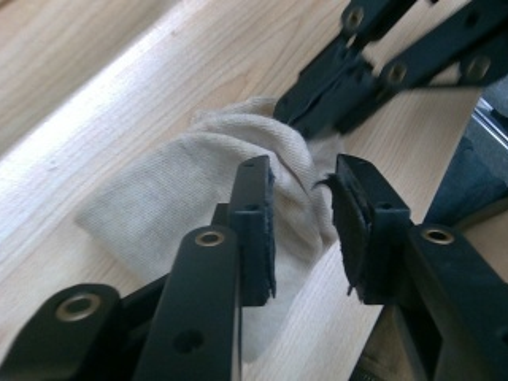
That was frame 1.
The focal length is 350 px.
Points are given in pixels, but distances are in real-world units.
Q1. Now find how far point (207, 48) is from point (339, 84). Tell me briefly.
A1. 86 millimetres

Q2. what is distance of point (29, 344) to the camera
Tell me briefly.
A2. It's about 50 millimetres away.

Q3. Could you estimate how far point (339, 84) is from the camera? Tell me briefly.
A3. Estimated at 112 millimetres.

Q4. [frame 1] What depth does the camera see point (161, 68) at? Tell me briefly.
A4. 163 millimetres from the camera.

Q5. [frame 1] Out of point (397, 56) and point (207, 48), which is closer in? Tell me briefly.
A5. It's point (397, 56).

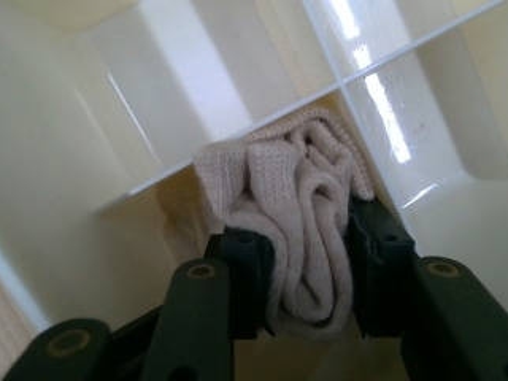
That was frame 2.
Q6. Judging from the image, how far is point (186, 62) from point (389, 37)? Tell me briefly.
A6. They're about 74 millimetres apart.

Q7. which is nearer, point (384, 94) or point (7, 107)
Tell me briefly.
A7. point (7, 107)

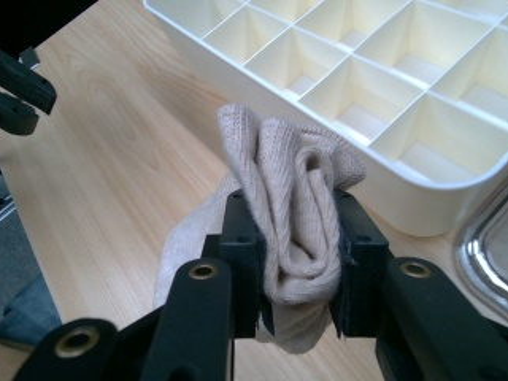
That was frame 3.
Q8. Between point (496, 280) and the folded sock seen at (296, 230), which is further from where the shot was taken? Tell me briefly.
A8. Point (496, 280), I'd say.

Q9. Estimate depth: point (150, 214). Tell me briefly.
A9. The depth is 277 millimetres.

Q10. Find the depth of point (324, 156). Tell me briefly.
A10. 91 millimetres or so.

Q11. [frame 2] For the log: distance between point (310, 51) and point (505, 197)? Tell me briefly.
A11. 85 millimetres or so.

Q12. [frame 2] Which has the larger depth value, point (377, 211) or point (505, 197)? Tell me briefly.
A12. That's point (505, 197).

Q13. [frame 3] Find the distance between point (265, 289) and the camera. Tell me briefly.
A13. Somewhere near 78 millimetres.

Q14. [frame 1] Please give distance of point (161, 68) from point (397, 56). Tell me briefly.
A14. About 107 millimetres, straight-line.

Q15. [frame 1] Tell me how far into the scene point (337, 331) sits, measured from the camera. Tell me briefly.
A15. Around 154 millimetres.

